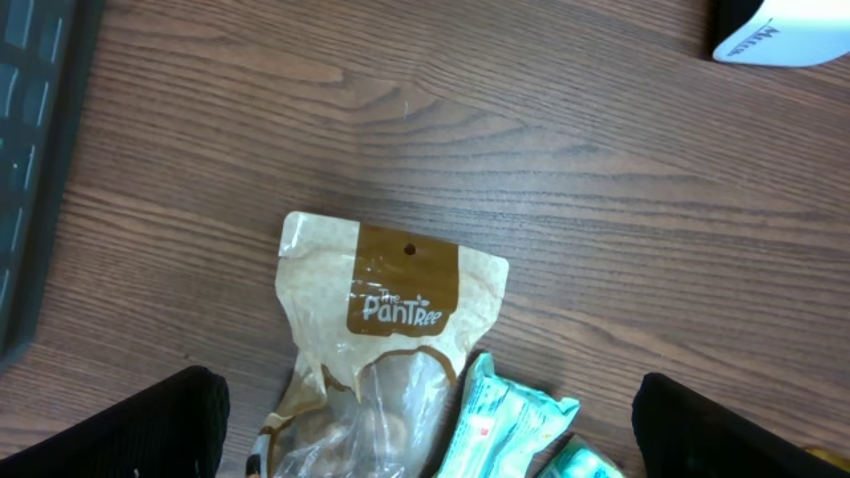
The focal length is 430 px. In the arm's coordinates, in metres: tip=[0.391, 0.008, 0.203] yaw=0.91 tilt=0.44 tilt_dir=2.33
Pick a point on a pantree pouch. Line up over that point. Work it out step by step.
Pantree pouch: pixel (392, 319)
Spot straight below the gripper: (404, 292)
Error right in the picture ≈ -0.006 m
Error up in the picture ≈ -0.015 m
Picture right, in the arm's axes = (cos(yaw), sin(yaw)) = (cos(0.91), sin(0.91)) = (0.614, 0.790)
Picture up, in the arm's axes = (-sin(yaw), cos(yaw)) = (-0.790, 0.614)
Move = error right · picture right + error up · picture up = -0.006 · (0.614, 0.790) + (-0.015) · (-0.790, 0.614) = (0.008, -0.014) m
Goal = tip + move = (0.391, 0.008) + (0.008, -0.014) = (0.399, -0.006) m
Length of the move = √(0.008² + (-0.014)²) = 0.016 m
Already lined up (within 0.02 m)? 0.016 < 0.02, so yes
